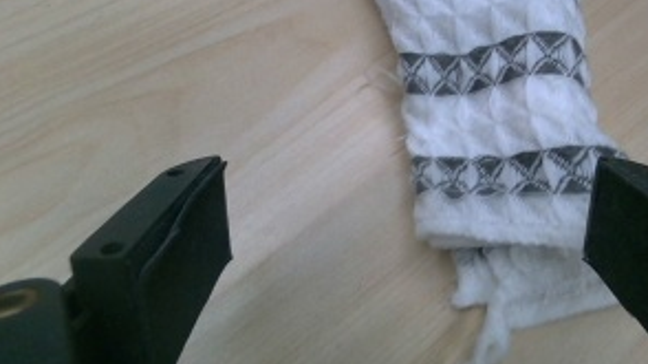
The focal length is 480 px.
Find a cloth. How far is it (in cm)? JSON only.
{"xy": [492, 95], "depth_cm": 13.5}
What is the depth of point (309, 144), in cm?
15.3
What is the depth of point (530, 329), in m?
0.139
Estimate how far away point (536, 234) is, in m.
0.119
